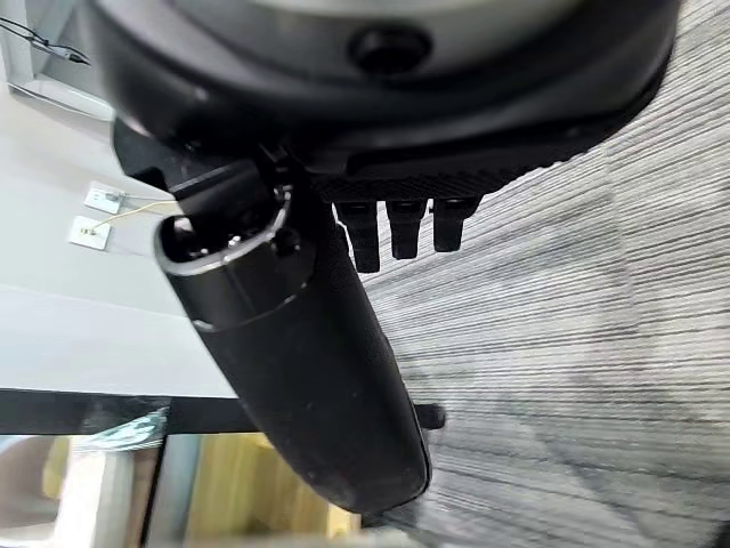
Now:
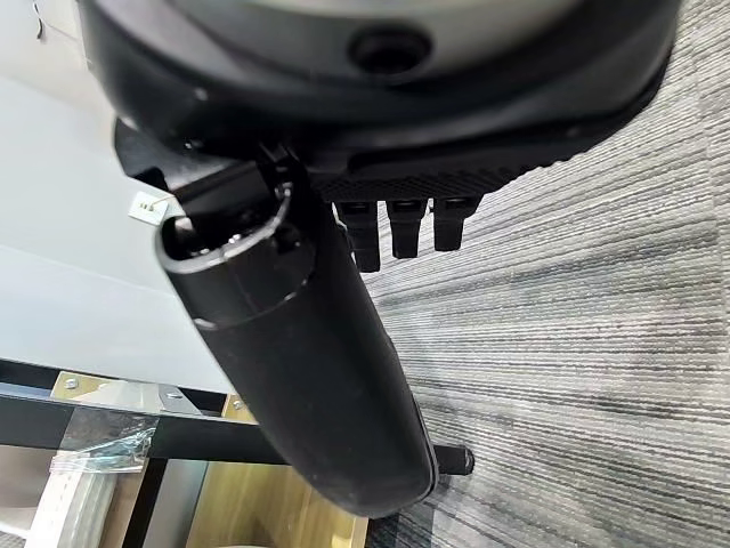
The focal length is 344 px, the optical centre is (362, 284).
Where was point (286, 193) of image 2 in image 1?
on the gripper
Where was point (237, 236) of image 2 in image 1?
on the gripper
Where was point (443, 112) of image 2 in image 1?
on the gripper
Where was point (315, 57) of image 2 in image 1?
on the gripper
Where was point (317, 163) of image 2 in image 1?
on the gripper
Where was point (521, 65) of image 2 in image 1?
on the gripper
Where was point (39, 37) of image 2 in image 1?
out of view
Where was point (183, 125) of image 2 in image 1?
on the gripper
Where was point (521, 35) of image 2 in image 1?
on the gripper
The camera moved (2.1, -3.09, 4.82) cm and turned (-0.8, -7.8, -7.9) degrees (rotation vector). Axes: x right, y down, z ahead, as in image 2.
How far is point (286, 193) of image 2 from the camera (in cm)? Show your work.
In image 1: it moves with the camera, so can't triangulate
Depth by eye ≈ 5.7 cm
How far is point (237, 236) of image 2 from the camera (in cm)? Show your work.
In image 1: it moves with the camera, so can't triangulate
Depth by eye ≈ 5.8 cm
